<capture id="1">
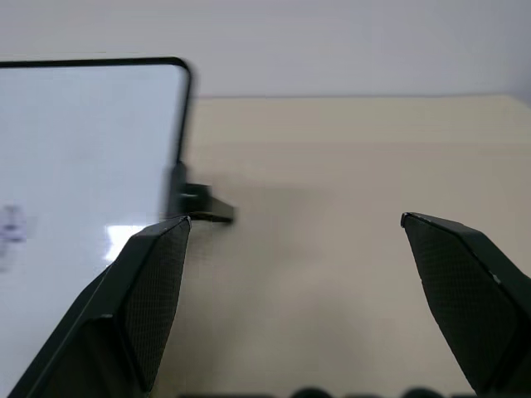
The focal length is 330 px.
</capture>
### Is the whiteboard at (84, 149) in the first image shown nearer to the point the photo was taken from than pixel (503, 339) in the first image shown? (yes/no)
no

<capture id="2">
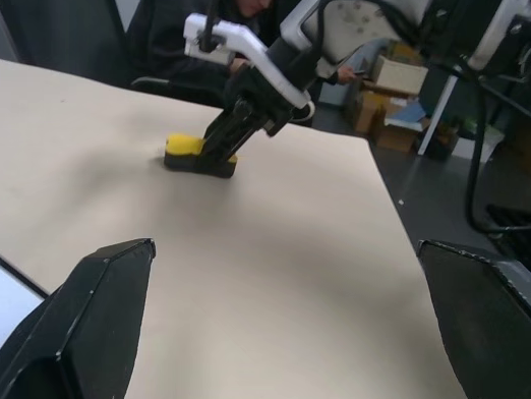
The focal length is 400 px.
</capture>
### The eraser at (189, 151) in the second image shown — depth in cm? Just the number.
38.7

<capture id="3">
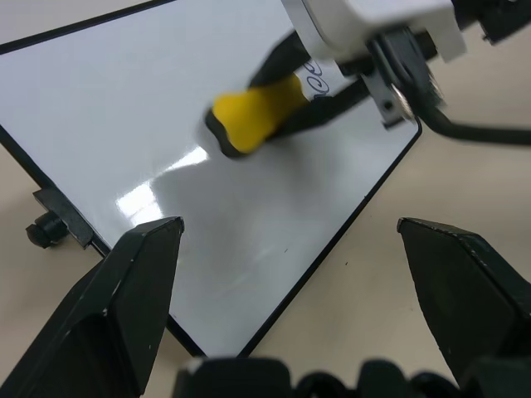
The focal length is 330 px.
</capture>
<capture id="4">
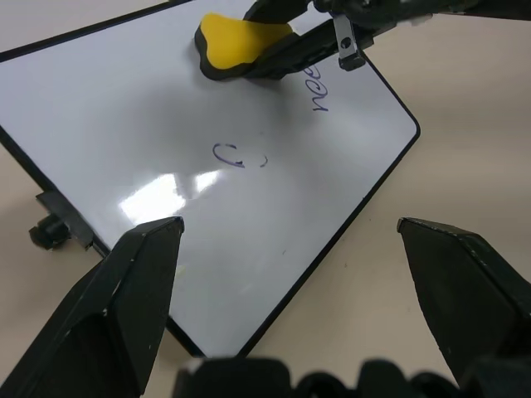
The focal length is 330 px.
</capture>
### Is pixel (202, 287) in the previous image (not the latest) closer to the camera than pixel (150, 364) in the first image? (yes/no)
no

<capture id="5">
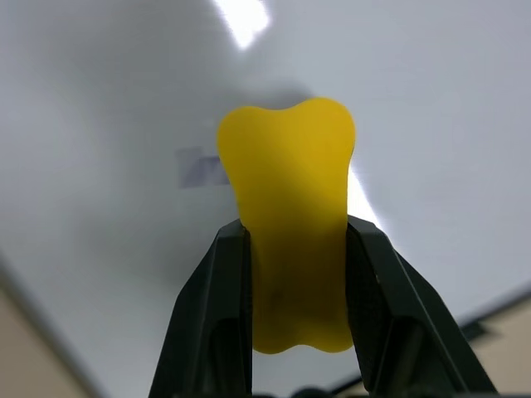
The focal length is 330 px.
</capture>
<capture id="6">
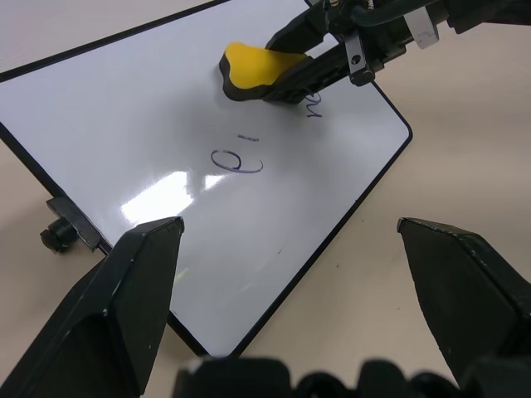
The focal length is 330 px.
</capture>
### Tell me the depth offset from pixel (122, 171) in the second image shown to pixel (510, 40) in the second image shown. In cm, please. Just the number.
-10.7

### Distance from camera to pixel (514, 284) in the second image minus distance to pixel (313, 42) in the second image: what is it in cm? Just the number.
-24.1

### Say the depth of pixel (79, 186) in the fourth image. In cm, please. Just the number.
15.5

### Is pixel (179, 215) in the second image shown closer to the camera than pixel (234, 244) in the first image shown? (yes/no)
no

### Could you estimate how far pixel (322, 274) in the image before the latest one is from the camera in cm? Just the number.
8.4

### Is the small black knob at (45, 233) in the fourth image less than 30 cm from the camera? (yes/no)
yes

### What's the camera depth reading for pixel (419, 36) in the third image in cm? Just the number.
13.3

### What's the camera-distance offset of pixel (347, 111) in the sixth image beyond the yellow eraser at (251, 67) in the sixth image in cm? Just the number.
5.6

